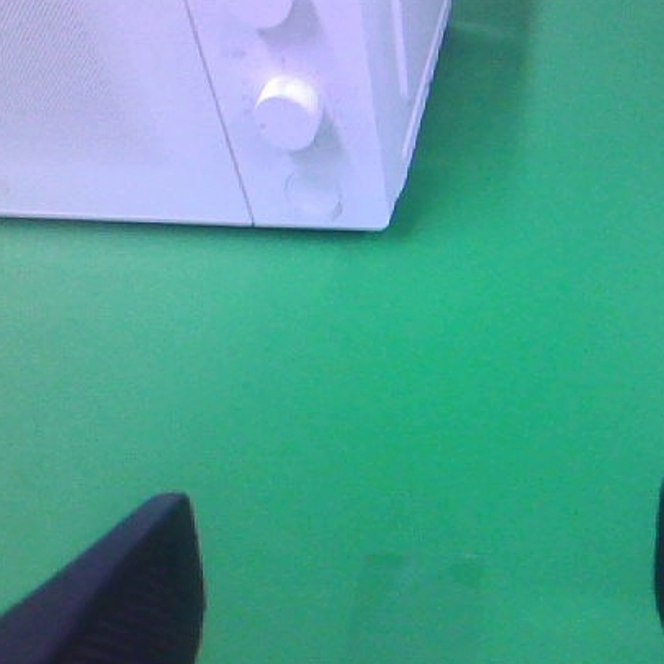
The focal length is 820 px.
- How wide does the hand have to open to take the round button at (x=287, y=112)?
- About 3.5 cm
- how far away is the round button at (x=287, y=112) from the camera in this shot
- About 44.2 cm
